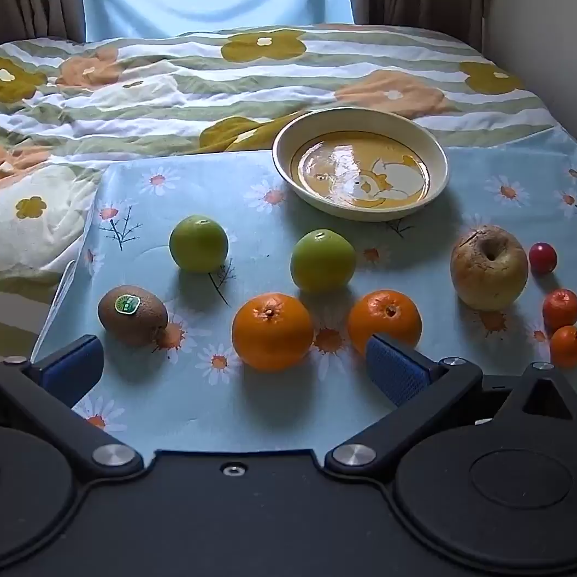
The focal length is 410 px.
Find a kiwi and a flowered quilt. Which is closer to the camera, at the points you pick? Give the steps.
Kiwi: pixel (132, 314), depth: about 31.8 cm
Flowered quilt: pixel (8, 136), depth: about 99.5 cm
Compare the depths: 31.8 < 99.5
Closer: kiwi
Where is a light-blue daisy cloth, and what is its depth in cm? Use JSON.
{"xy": [187, 395], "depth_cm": 30.3}
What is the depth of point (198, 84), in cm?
104.7
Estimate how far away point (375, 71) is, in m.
1.01
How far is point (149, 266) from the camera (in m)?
0.40
